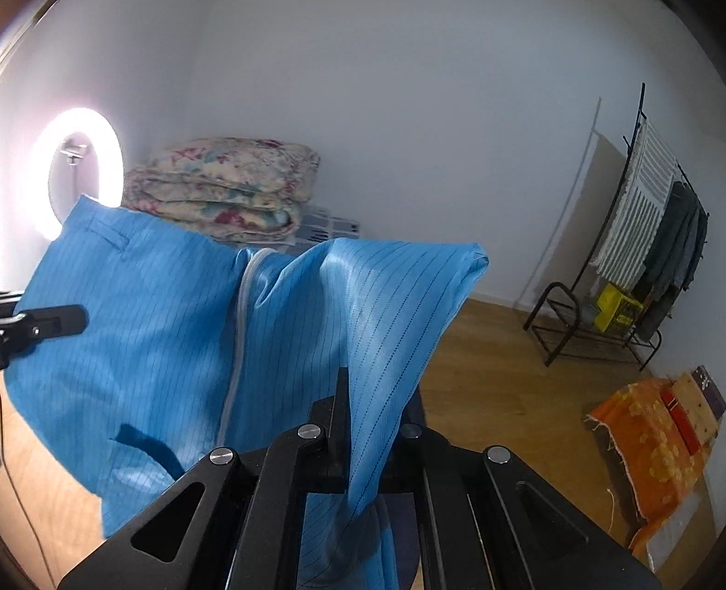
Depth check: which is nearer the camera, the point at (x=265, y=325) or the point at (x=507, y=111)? The point at (x=265, y=325).
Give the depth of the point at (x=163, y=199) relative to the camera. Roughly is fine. 0.78 meters.
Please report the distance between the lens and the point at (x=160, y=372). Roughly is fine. 0.13 meters.
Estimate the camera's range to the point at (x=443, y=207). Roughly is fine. 1.34 meters.
